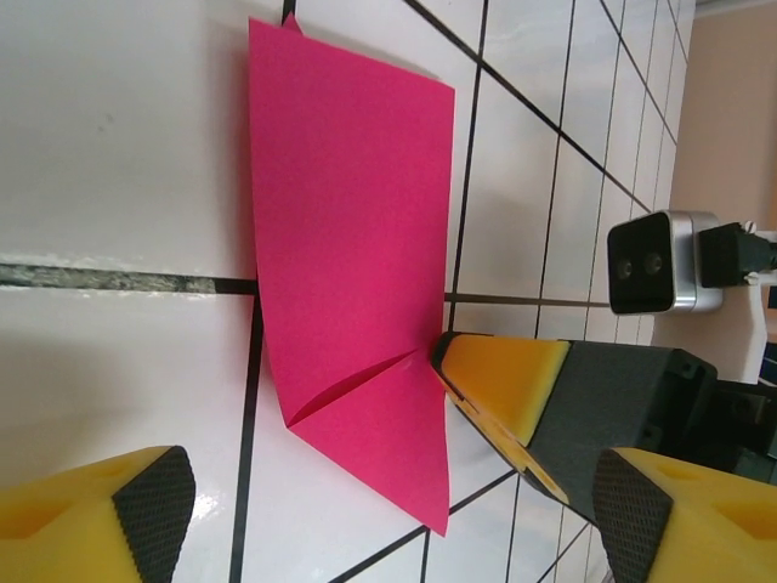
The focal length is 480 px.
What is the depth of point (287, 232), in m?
0.13
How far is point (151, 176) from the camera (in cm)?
10.1
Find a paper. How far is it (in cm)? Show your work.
Pixel: (352, 132)
Opposite edges: (352, 54), (352, 474)
Apparent size = 474 - 54 = 420 px
True size ≈ 13.2 cm
Depth = focal length · true size / apparent size = 480 · 13.2 / 420 = 15.1 cm
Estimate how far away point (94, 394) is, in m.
0.10
